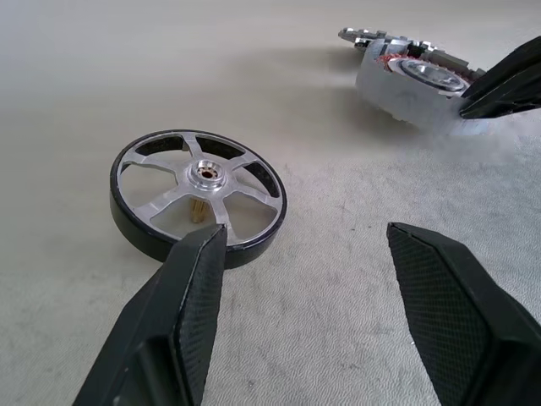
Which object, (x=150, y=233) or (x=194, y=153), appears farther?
(x=194, y=153)

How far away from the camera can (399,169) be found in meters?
0.208

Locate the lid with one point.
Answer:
(365,36)

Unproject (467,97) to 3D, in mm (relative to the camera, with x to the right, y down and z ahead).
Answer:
(117, -64, 194)

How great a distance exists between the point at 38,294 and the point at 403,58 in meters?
0.267

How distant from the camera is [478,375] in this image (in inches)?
2.39

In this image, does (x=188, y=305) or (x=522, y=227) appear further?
(x=522, y=227)

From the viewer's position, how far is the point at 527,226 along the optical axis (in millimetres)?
179

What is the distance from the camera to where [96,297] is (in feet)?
0.453

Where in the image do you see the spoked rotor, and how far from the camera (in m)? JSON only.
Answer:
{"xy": [199, 198], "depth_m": 0.147}

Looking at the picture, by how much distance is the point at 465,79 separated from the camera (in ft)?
0.801

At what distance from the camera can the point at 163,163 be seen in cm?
15.5

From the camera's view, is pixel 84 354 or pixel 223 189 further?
pixel 223 189

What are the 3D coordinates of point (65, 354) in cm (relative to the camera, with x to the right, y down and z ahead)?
(-7.6, 5.5, 12.2)

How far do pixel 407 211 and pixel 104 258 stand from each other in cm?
15.6

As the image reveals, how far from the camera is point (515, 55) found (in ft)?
0.589

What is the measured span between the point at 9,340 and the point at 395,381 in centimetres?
14.6

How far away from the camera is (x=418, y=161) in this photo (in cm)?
21.4

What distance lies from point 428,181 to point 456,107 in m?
0.049
